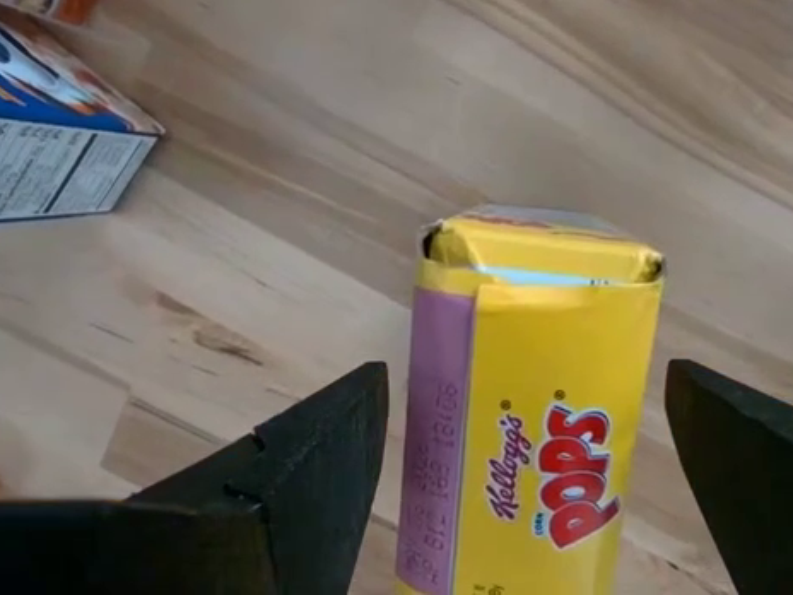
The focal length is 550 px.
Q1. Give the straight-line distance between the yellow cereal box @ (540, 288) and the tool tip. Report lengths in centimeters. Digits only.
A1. 3.1

